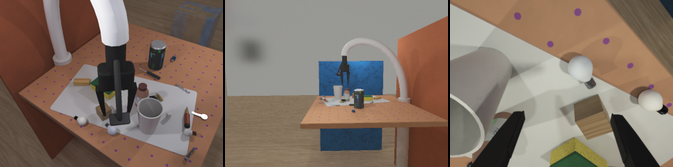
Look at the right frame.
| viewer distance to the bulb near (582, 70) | 18.2 cm |
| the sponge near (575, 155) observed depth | 25.7 cm |
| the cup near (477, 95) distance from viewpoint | 12.3 cm |
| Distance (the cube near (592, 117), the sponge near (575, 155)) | 9.3 cm |
